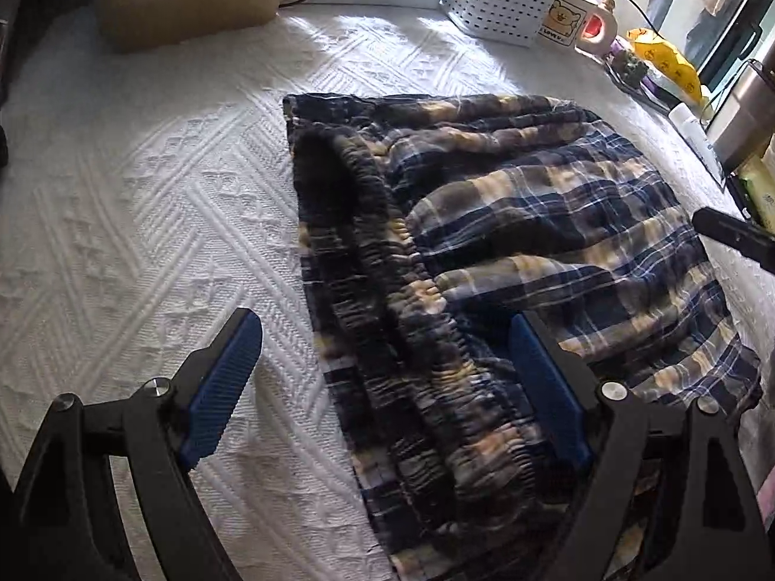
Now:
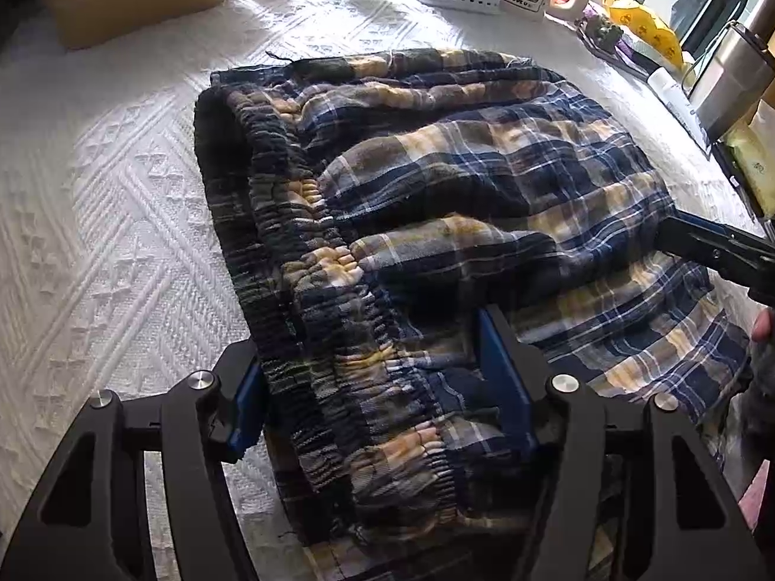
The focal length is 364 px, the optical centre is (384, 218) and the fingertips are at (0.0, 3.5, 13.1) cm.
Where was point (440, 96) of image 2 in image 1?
[502, 140]
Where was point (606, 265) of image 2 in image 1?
[655, 290]
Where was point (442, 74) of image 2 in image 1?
[502, 118]
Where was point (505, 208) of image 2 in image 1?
[563, 243]
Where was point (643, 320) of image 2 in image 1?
[675, 341]
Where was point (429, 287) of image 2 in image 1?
[500, 314]
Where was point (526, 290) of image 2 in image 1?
[579, 316]
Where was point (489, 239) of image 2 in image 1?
[554, 270]
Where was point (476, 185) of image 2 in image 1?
[539, 225]
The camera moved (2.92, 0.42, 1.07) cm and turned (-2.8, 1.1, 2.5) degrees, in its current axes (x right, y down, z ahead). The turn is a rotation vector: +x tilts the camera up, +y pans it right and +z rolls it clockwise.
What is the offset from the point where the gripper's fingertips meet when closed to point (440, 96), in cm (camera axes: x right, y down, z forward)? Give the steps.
Same point in image 1: (502, 140)
Lens distortion: too large to triangulate
Estimated depth ≈ 14.3 cm
Right of the camera ≈ 2.3 cm
Down from the camera ≈ -5.0 cm
Offset = (right, down, depth) - fingertips = (2.3, -5.0, 14.3) - (0.0, 3.5, 13.1) = (2.3, -8.5, 1.2) cm
Would the fingertips close on that exact spot? no
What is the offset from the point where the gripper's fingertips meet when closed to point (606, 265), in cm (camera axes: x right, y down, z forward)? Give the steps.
Same point in image 1: (655, 290)
Lens distortion: too large to triangulate
Estimated depth ≈ 13.2 cm
Right of the camera ≈ 9.4 cm
Down from the camera ≈ 2.0 cm
Offset = (right, down, depth) - fingertips = (9.4, 2.0, 13.2) - (0.0, 3.5, 13.1) = (9.4, -1.5, 0.1) cm
Would the fingertips close on that exact spot? no
